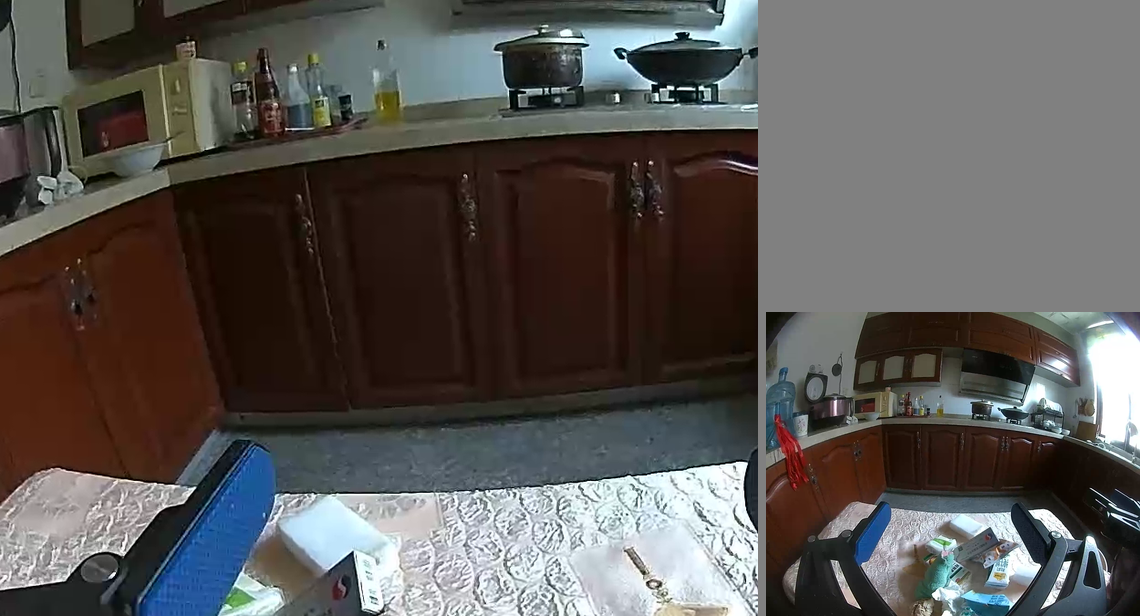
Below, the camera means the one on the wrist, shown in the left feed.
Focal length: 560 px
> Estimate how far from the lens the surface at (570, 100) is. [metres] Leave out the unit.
1.366
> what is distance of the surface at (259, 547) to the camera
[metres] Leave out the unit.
0.454
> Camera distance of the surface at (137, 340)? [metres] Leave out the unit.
1.231
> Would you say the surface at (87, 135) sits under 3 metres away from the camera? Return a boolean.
true
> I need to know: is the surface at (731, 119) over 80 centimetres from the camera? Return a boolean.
true
